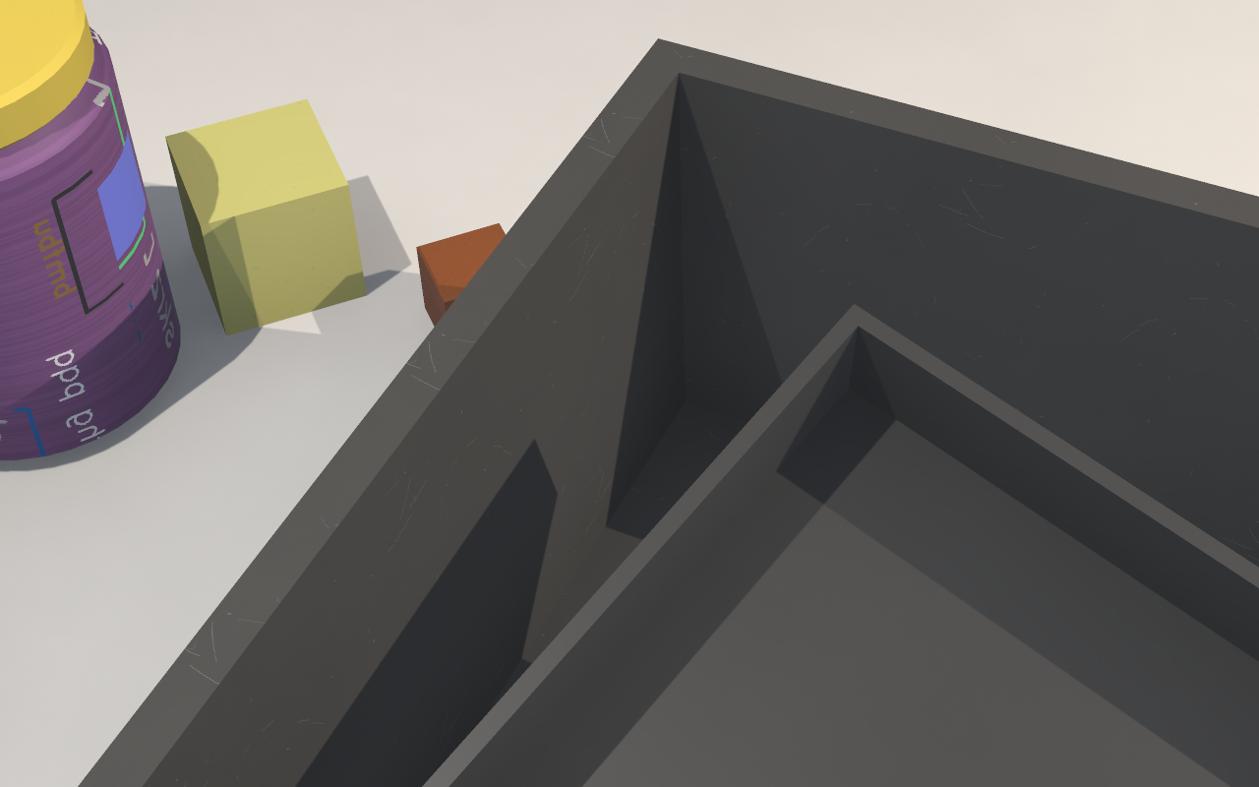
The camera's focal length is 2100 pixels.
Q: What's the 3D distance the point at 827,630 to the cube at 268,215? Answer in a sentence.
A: Measured in 3D, the distance from the point at 827,630 to the cube at 268,215 is 236 millimeters.
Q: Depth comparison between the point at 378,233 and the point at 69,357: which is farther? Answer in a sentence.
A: From the camera's viewpoint, the farther of the point at 378,233 and the point at 69,357 is the point at 378,233.
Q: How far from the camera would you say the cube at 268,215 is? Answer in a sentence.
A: By my estimate, the cube at 268,215 is 605 millimeters from the camera.
